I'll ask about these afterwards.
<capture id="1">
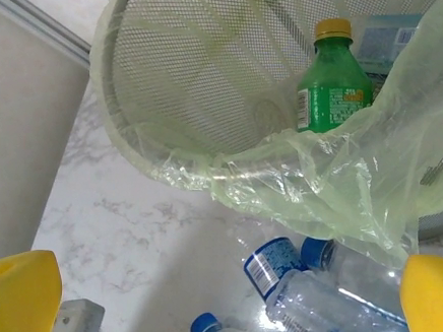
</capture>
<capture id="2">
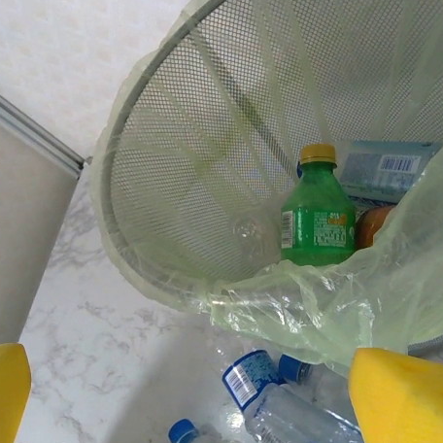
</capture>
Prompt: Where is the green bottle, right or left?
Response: right

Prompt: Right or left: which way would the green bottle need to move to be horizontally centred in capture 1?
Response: left

